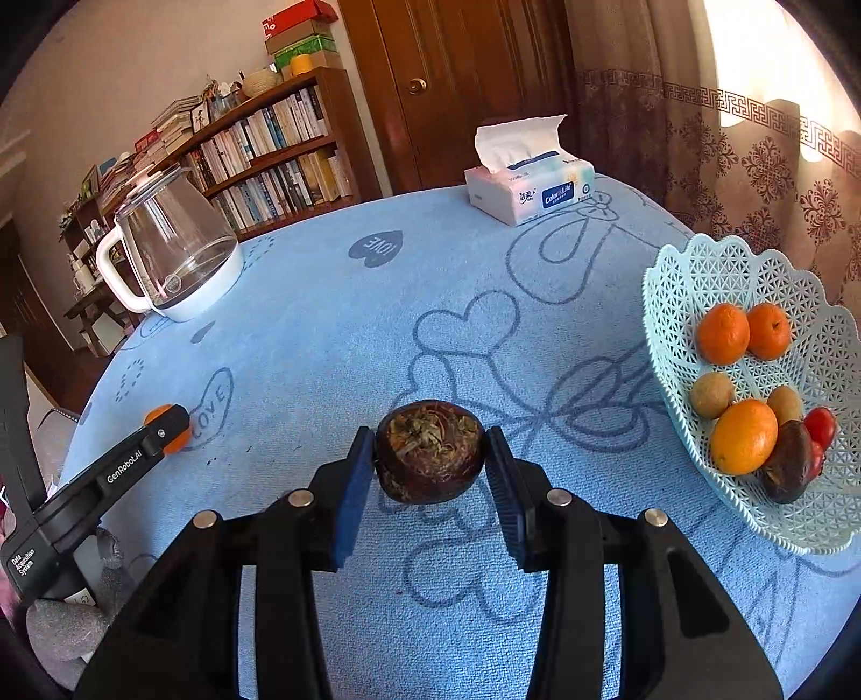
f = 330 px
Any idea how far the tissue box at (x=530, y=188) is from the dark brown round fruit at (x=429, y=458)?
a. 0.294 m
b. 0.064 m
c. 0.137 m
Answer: a
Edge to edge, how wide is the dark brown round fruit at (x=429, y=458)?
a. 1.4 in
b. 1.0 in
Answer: a
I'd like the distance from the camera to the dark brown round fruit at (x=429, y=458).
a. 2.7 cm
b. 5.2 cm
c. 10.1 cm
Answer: c
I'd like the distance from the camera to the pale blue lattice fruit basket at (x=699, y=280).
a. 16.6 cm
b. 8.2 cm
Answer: a
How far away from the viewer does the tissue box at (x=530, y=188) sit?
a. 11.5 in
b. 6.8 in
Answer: a
